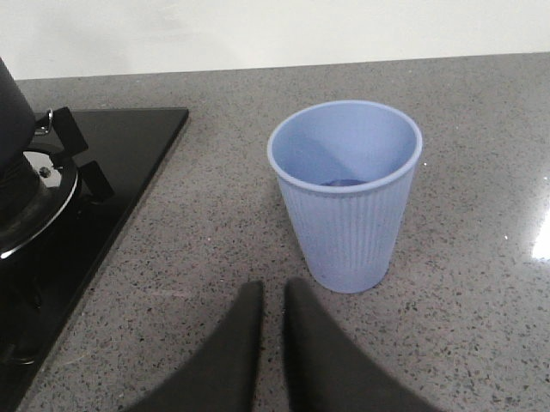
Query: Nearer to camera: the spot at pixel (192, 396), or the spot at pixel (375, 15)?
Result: spot at pixel (192, 396)
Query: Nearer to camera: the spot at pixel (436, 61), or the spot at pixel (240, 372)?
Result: spot at pixel (240, 372)
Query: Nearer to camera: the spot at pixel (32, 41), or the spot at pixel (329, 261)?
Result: spot at pixel (329, 261)
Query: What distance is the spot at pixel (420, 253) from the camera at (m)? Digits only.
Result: 0.299
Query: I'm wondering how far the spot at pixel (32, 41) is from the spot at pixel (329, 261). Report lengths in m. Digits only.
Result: 0.537
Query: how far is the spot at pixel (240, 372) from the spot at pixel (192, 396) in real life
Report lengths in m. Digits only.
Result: 0.009
